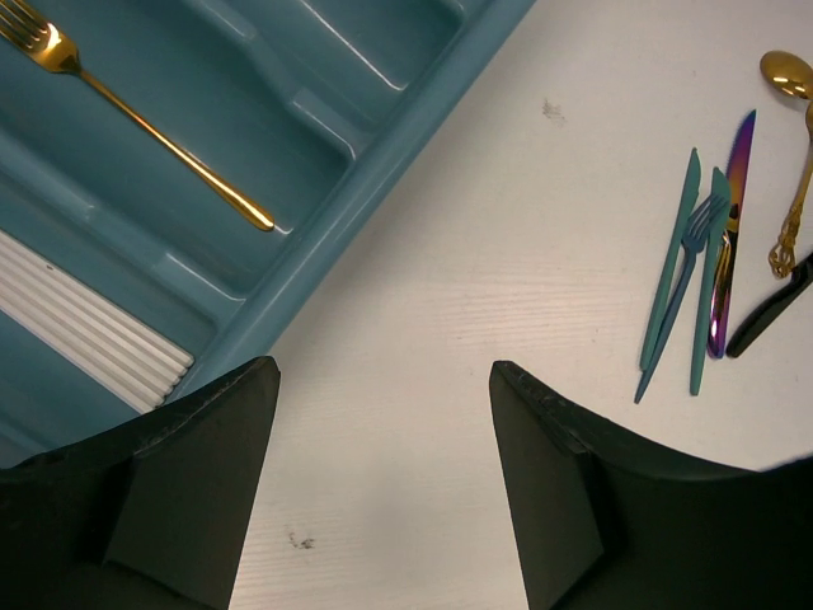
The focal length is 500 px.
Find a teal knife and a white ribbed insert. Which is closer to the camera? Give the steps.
Teal knife: at (670, 261), depth ~ 38.7 cm
White ribbed insert: at (88, 331), depth ~ 28.8 cm
Compare the depths: 28.8 < 38.7
Answer: white ribbed insert
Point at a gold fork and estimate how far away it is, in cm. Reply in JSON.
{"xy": [140, 121], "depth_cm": 29.6}
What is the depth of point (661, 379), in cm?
38.2
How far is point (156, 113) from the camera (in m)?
0.299
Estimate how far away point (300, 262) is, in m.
0.238
